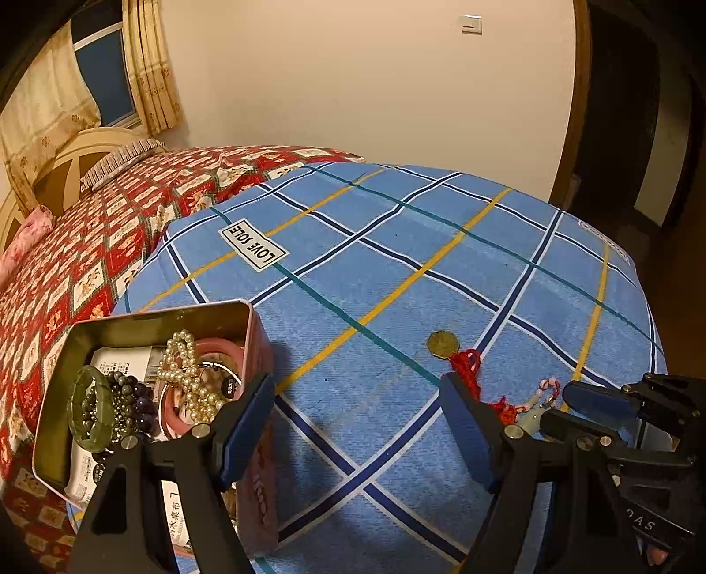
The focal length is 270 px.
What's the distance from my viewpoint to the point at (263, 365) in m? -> 0.154 meters
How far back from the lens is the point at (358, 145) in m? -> 1.332 meters
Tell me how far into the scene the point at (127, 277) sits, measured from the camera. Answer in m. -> 0.282 meters
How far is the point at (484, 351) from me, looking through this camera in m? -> 0.173 meters
